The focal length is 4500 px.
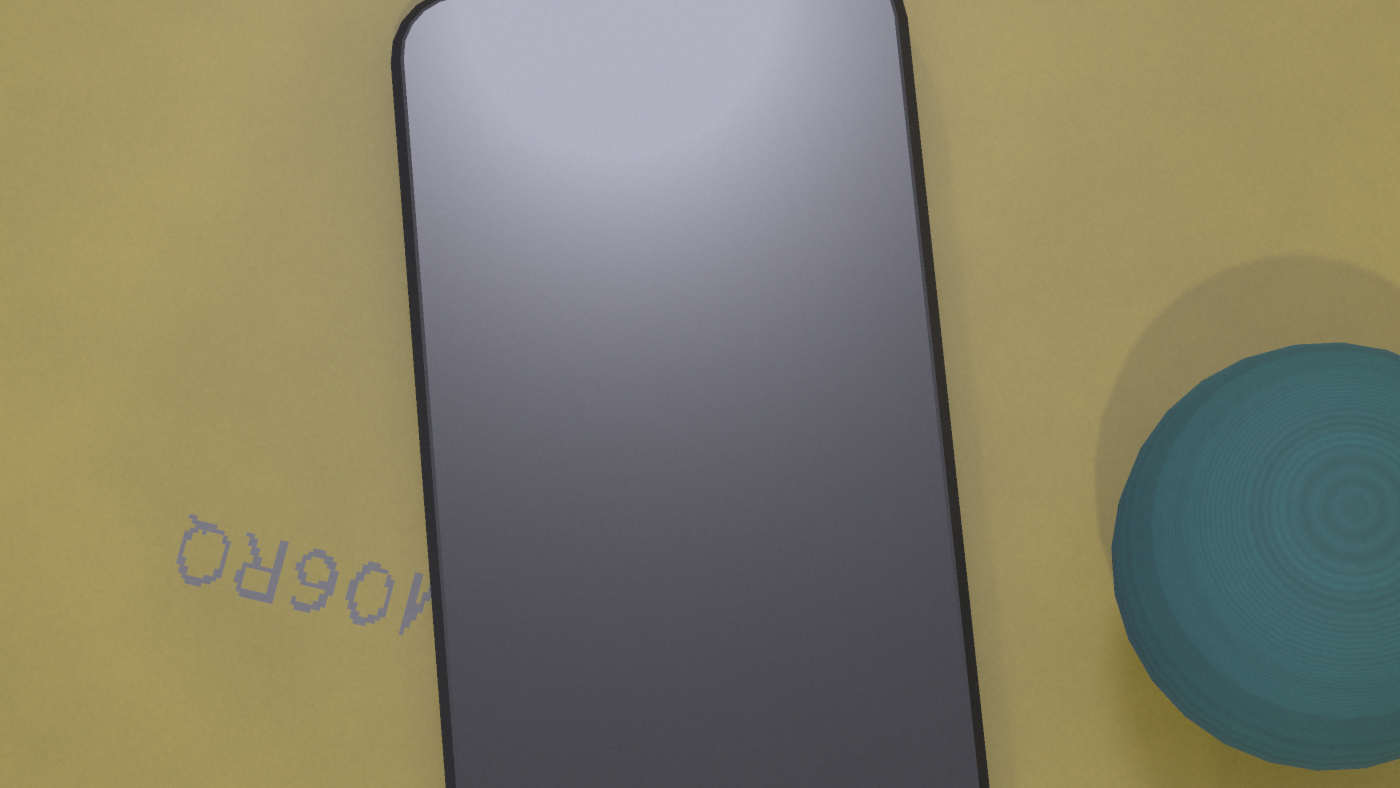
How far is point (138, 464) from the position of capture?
2.069 feet

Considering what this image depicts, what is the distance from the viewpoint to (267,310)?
63.6 centimetres

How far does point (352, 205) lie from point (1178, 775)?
0.141m

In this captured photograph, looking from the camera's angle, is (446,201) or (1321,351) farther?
(446,201)

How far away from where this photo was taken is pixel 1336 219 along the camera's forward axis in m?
0.638

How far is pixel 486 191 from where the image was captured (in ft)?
2.072

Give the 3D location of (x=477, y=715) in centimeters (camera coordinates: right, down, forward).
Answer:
(-3.0, 4.4, 61.3)

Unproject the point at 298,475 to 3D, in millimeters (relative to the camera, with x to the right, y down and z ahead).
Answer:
(-56, 11, 630)

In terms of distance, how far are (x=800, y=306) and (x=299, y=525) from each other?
7.6 cm

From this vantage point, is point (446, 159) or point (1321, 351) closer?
point (1321, 351)

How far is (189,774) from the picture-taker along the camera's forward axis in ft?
2.033

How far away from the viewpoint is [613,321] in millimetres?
627

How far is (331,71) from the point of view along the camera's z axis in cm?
64.5

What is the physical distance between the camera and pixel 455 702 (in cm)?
61.3

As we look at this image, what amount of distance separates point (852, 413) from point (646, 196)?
4.3 cm

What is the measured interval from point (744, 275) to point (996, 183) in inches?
1.58

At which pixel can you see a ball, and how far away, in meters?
[1273, 556], 0.570 meters
